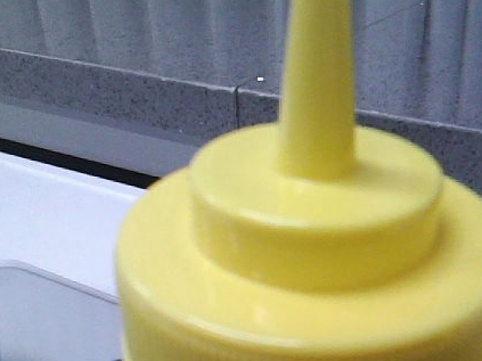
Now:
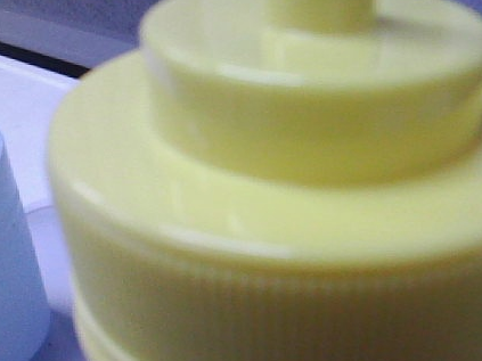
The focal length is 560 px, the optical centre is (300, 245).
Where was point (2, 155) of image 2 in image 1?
out of view
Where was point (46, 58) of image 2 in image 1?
out of view
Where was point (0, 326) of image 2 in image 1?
out of view
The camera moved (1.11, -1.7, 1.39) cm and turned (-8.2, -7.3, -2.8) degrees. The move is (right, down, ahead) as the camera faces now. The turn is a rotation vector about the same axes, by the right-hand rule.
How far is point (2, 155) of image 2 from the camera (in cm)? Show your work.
Match in image 1: out of view, so can't triangulate
Depth by eye ≈ 17.8 cm
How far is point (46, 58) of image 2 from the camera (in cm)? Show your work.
Match in image 1: out of view, so can't triangulate
Depth by eye ≈ 52.5 cm
